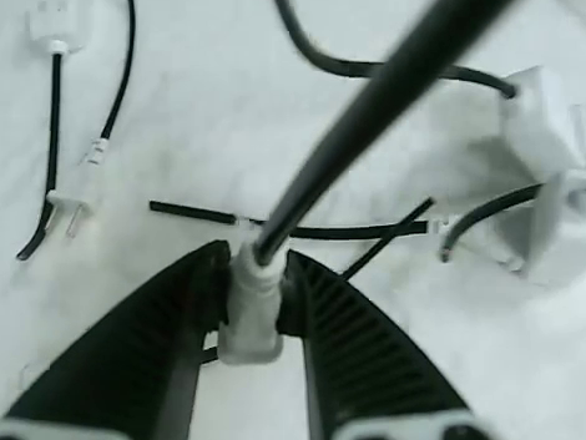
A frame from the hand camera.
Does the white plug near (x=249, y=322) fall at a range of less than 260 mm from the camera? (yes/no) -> Yes
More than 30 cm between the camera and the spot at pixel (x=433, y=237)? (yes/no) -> No
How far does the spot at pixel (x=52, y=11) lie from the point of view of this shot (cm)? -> 31.8 cm
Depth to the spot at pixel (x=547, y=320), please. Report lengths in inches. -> 8.8 in
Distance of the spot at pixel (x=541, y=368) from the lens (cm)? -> 21.9 cm
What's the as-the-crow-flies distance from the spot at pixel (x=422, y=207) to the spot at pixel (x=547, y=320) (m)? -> 0.066 m
